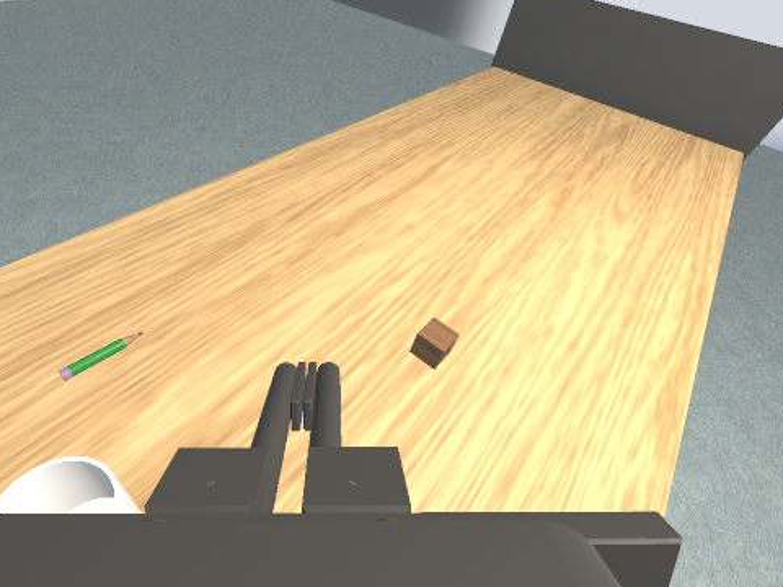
Input: How far forward along the tool axis does the marker at (x=97, y=356) sit relative to the gripper's fingertips? [cm]
Output: About 26.7cm along the axis.
Input: How far forward along the tool axis does the cube at (x=434, y=343) sit relative to the gripper's fingertips? [cm]
Output: About 30.2cm along the axis.
Input: How far forward along the tool axis does the surface at (x=478, y=485) sit relative to the gripper's fingertips? [cm]
Output: About 20.1cm along the axis.
Input: How far forward along the tool axis does the surface at (x=243, y=392) sit relative to the gripper's fingertips? [cm]
Output: About 26.0cm along the axis.
Input: How far forward along the tool axis does the surface at (x=442, y=307) sit relative to the gripper's fingertips? [cm]
Output: About 40.0cm along the axis.
Input: How far to the left or right of where the gripper is pointing is the cube at (x=434, y=343)? [cm]
Output: I'd say 11.9cm to the right.
